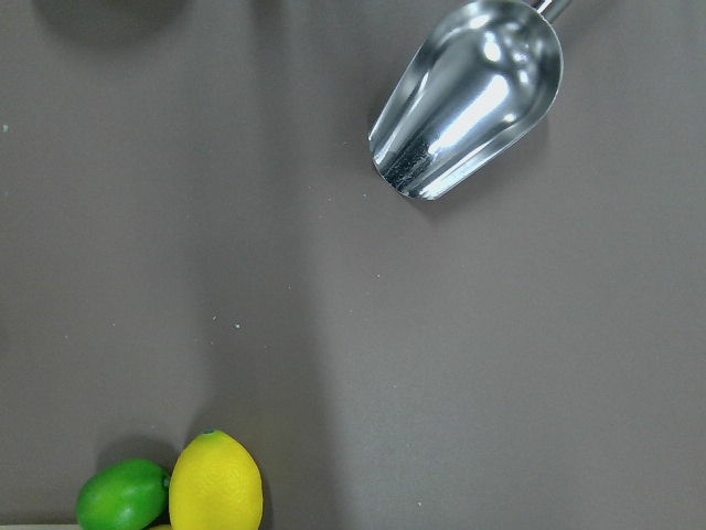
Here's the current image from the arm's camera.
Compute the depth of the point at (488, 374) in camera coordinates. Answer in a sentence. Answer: The camera's distance to the point at (488, 374) comes out to 391 mm.
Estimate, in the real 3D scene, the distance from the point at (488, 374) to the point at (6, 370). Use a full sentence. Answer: The direct distance between the point at (488, 374) and the point at (6, 370) works out to 387 mm.
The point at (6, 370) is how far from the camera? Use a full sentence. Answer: Along the camera's viewing axis, the point at (6, 370) is 415 mm out.
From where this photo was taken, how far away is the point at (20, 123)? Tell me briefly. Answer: The scene depth at the point at (20, 123) is 408 mm.
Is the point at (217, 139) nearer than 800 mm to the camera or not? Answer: Yes
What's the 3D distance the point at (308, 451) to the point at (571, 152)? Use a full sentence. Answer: The Euclidean distance from the point at (308, 451) to the point at (571, 152) measures 305 mm.
